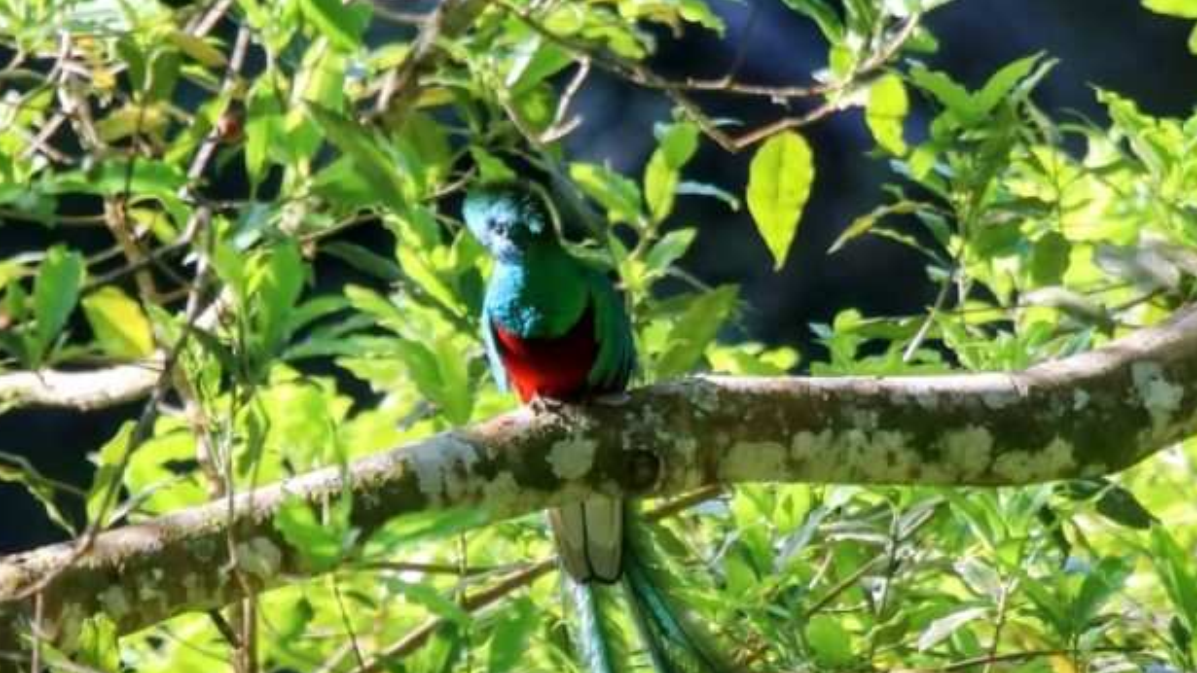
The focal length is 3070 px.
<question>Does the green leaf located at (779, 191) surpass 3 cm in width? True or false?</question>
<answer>true</answer>
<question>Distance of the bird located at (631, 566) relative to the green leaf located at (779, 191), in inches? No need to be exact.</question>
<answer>My estimate is 15 in.</answer>
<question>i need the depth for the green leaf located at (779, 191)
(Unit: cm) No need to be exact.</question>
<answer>276 cm.</answer>
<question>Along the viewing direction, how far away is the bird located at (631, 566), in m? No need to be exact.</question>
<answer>The depth is 2.90 m.</answer>
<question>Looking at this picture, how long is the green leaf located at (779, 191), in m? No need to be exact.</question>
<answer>My estimate is 0.12 m.</answer>
